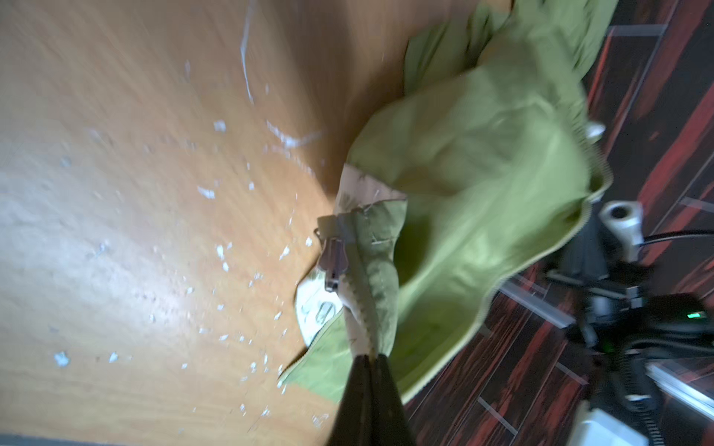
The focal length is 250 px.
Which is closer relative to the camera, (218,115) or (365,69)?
(218,115)

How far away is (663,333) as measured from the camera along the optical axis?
0.288m

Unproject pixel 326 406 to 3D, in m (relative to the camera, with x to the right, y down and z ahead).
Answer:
(-0.074, 0.291, 0.435)

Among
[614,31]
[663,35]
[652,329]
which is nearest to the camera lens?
[652,329]

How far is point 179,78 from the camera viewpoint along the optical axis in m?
0.148

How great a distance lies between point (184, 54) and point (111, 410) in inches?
9.88

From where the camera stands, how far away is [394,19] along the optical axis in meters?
0.227

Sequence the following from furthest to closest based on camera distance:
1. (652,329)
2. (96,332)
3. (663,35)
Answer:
(663,35) > (652,329) > (96,332)

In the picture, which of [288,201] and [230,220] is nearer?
[230,220]

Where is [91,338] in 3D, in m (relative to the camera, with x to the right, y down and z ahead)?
(-0.188, 0.070, 0.169)

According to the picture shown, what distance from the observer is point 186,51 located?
5.72 inches

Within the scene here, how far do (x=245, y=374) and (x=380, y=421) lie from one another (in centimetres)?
28.1

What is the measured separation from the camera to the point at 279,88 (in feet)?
0.611

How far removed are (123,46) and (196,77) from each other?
0.032 metres

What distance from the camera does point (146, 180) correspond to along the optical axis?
156 millimetres

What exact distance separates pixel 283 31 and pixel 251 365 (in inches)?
11.83

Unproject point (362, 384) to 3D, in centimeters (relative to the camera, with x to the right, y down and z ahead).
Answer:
(-0.2, 4.2, 7.2)

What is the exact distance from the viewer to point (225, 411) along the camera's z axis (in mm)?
278

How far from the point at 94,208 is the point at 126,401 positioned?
156 millimetres

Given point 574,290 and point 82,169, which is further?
point 574,290

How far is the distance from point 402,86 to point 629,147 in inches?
17.33

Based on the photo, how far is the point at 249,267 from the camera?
22.9 cm

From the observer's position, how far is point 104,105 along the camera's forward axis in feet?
0.436
